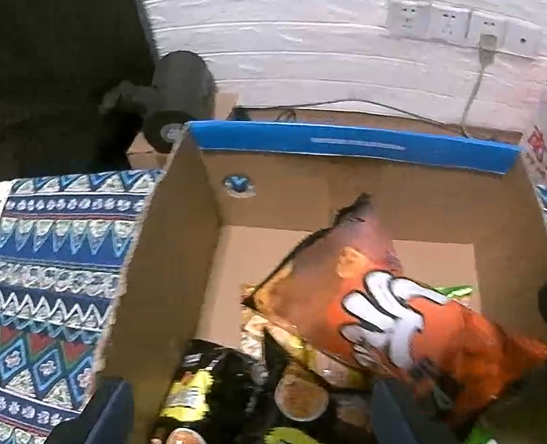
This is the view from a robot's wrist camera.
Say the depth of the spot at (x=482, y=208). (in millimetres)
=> 285mm
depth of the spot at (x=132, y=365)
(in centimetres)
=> 19.4cm
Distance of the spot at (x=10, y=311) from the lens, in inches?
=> 12.5in
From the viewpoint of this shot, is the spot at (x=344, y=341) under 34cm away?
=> Yes
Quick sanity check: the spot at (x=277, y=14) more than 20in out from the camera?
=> Yes
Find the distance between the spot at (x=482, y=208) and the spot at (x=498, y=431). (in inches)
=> 6.3in
